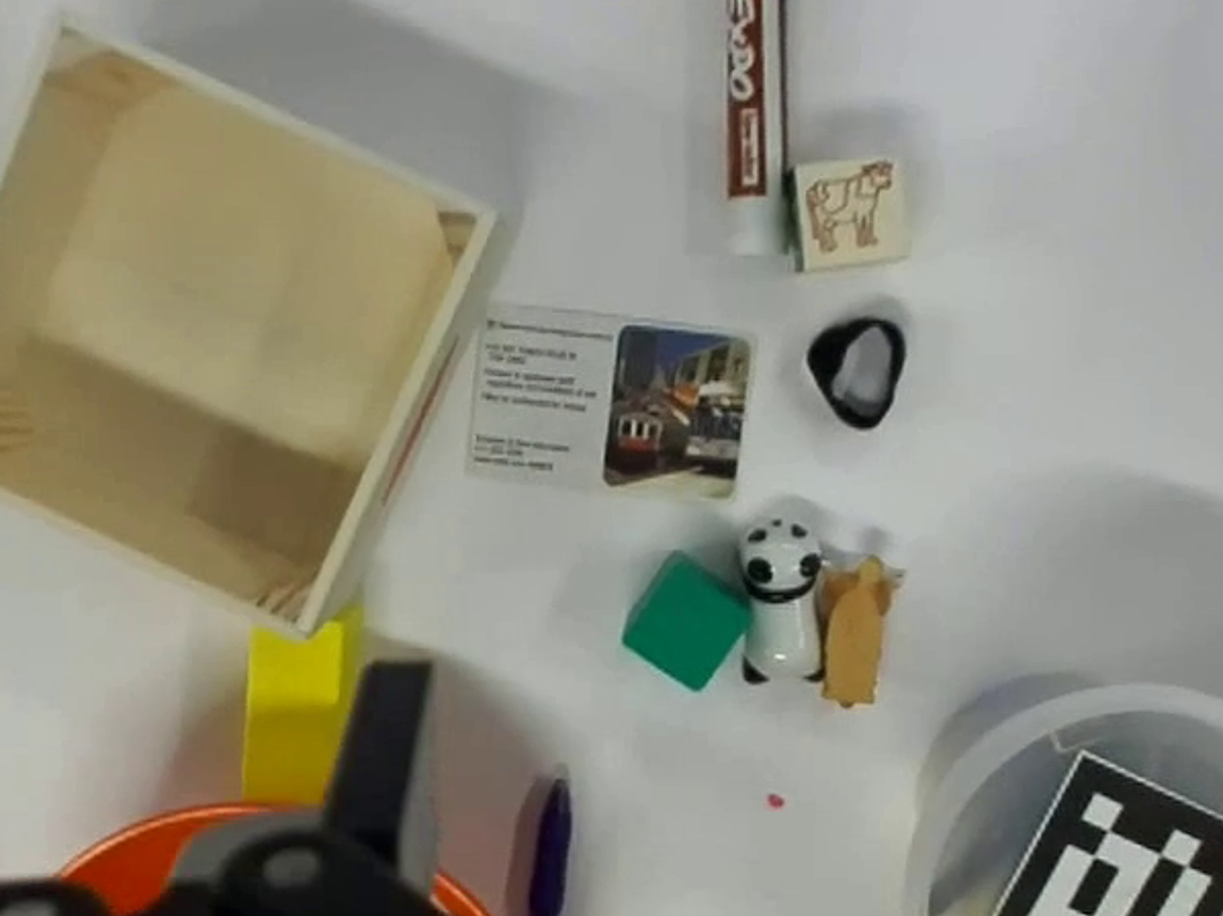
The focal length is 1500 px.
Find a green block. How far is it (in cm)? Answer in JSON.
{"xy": [686, 620], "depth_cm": 45.7}
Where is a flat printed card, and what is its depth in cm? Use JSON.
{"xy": [610, 401], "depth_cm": 47.5}
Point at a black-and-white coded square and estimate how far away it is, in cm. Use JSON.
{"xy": [1113, 878], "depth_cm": 40.7}
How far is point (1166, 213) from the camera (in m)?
0.451
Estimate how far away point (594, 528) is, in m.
0.483
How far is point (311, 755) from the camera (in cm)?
46.6
